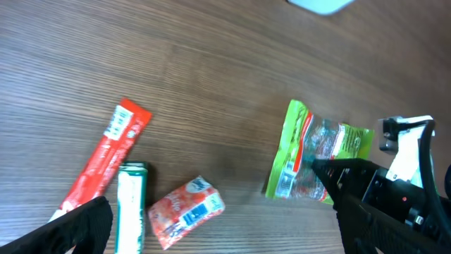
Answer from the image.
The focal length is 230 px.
Q1. What is the depth value of the red stick packet at (130, 118)?
A1. 0.240 m.

Q2. How far forward must the end effector still travel before its fingertips draw level with the green-white packet at (317, 137)?
A2. 0.245 m.

Q3. What lateral offset do the fingertips have to make up to be aligned with the red stick packet at (130, 118)?
A3. Left: 0.100 m.

Q4. Sideways, where's the green-white packet at (317, 137) compared to the fingertips?
A4. Right: 0.144 m.

